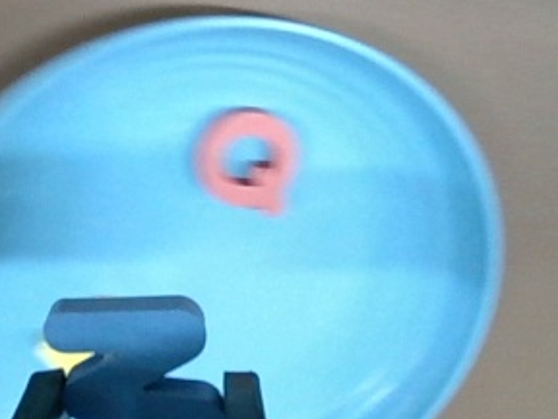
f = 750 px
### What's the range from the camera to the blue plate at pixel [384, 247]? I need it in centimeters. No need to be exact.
around 27 centimeters

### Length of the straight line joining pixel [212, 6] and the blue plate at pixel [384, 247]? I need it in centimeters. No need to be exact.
around 11 centimeters

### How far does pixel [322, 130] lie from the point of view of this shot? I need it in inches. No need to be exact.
around 10 inches

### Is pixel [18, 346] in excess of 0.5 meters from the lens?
no

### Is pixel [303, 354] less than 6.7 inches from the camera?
no

